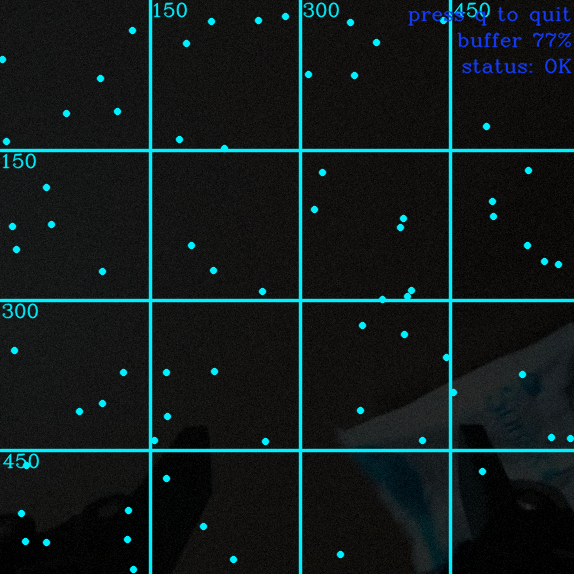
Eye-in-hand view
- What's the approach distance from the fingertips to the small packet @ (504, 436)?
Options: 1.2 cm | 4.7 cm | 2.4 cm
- 4.7 cm
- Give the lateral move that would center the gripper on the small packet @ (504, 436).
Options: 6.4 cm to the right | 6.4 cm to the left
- 6.4 cm to the right
